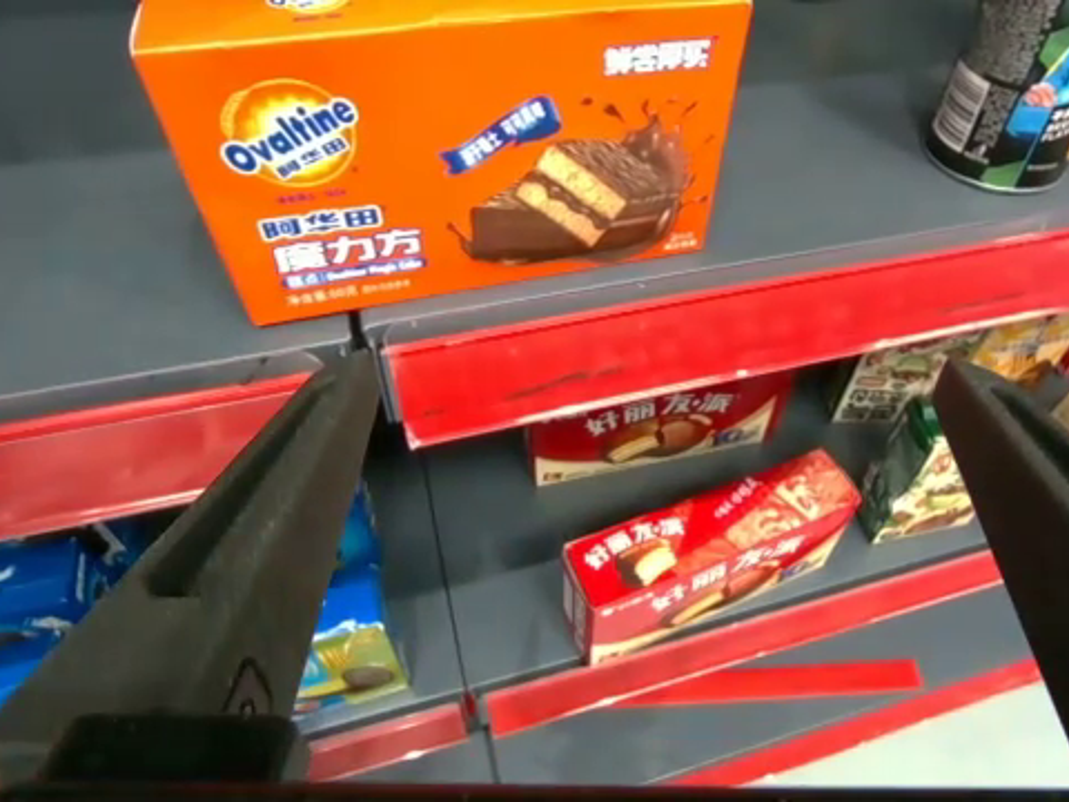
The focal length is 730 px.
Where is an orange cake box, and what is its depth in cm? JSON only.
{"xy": [437, 145], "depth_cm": 23.8}
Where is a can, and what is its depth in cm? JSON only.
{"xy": [1054, 47], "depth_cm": 29.5}
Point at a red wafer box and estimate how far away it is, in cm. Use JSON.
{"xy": [669, 566], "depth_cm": 55.7}
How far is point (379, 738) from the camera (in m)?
0.59
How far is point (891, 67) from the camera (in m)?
0.41
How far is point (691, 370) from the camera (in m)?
0.32
